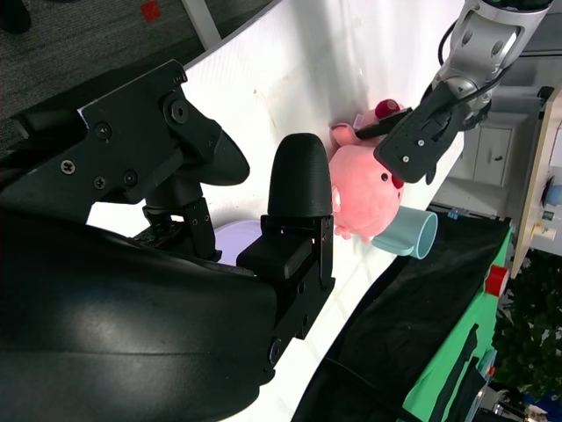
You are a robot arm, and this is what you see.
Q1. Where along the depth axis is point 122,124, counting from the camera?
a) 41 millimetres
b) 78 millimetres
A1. b

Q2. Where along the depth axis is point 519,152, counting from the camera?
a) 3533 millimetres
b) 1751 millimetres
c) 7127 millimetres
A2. b

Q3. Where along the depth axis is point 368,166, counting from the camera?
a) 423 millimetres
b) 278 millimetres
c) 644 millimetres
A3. a

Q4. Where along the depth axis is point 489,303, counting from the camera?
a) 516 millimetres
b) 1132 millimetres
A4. b

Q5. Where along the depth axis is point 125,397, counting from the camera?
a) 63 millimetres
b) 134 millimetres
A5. a

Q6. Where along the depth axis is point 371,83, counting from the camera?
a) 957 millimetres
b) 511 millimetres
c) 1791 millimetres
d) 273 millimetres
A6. b

